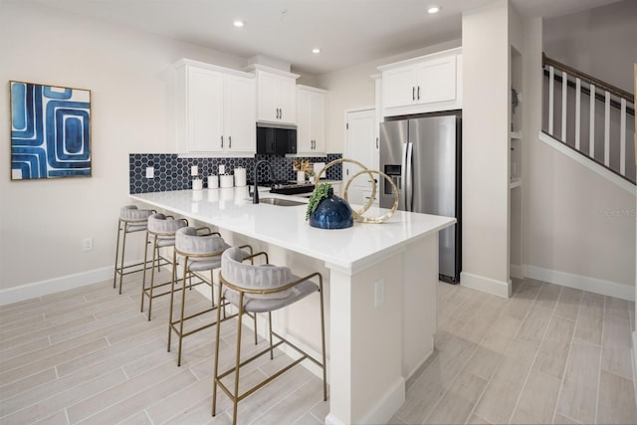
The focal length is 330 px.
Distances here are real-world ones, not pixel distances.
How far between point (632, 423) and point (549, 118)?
282 centimetres

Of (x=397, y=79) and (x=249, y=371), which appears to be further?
(x=397, y=79)

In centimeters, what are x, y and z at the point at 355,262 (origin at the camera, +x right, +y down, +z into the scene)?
(14, 19, 129)

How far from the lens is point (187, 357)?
85.4 inches

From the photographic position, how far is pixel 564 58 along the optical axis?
141 inches

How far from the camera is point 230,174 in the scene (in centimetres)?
450

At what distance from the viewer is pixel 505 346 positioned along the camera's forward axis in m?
2.26

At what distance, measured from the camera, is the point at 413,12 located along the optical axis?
3.23 meters

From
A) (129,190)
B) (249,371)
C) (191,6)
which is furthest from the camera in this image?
(129,190)

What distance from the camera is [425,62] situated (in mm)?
3596

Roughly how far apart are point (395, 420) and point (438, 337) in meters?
0.89

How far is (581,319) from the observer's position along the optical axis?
8.63 ft

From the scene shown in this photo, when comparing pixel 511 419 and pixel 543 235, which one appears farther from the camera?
pixel 543 235

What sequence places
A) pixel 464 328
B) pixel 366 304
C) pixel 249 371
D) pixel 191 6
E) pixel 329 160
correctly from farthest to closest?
pixel 329 160 > pixel 191 6 > pixel 464 328 > pixel 249 371 > pixel 366 304

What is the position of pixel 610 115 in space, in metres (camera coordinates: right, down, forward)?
(2.94, -0.97, 3.37)

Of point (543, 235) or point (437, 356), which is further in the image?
point (543, 235)

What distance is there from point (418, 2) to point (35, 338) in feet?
13.5

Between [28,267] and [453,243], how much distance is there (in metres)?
4.09

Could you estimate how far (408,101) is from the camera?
3.78m

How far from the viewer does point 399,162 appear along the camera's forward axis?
147 inches

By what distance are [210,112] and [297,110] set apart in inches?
57.1

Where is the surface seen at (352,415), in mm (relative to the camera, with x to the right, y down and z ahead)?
(149, 884, 1455)

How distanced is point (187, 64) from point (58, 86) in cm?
120
